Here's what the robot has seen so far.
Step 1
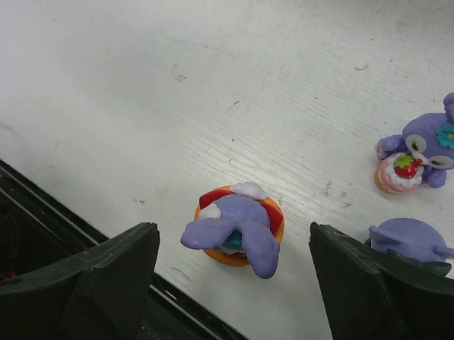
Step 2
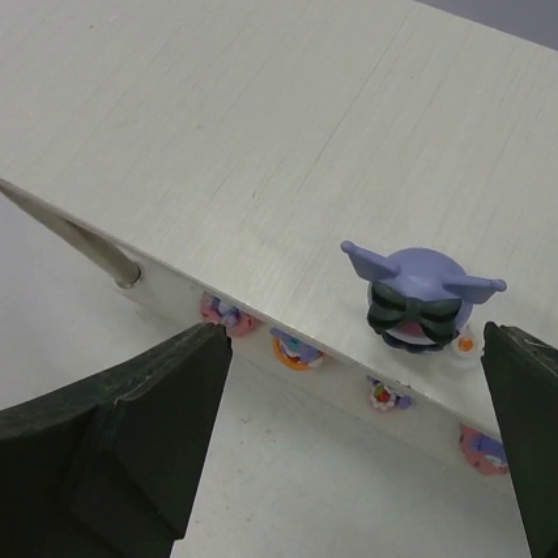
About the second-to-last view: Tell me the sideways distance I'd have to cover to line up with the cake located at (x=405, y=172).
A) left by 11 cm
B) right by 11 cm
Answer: B
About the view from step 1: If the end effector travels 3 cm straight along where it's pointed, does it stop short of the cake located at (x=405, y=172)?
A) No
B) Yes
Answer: B
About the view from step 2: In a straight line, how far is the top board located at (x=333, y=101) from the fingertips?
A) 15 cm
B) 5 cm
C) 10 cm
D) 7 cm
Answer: A
